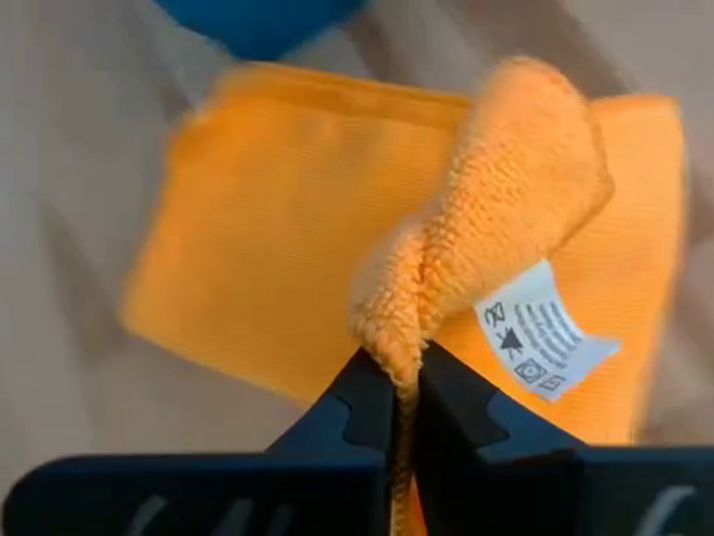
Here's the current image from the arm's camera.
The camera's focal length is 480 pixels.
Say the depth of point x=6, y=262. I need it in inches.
11.1 inches

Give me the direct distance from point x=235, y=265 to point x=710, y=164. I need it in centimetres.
20.0 centimetres

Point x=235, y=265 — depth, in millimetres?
209 millimetres

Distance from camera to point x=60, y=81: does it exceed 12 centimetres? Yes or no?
Yes

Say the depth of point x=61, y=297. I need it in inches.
10.6 inches

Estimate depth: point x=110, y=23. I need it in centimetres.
27.9 centimetres

